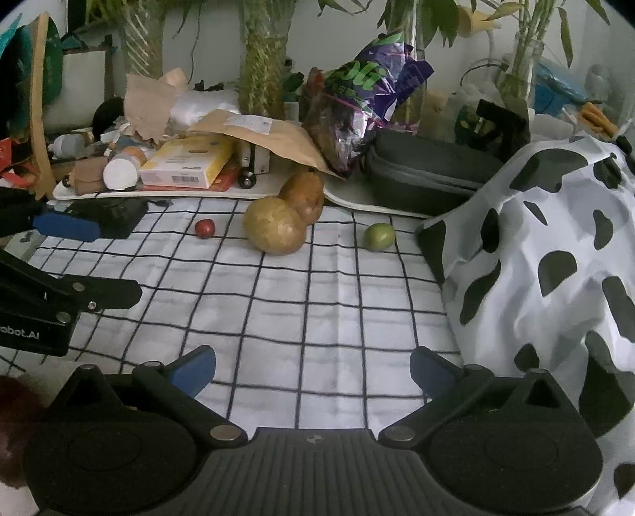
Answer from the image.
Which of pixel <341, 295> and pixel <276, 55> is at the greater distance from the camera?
pixel <276, 55>
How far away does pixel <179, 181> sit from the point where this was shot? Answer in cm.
34.4
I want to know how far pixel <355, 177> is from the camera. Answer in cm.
36.9
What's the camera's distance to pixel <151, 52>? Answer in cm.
34.2
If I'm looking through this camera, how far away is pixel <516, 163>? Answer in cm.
23.3
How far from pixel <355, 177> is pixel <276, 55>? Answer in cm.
22.8
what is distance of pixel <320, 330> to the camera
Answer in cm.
22.9
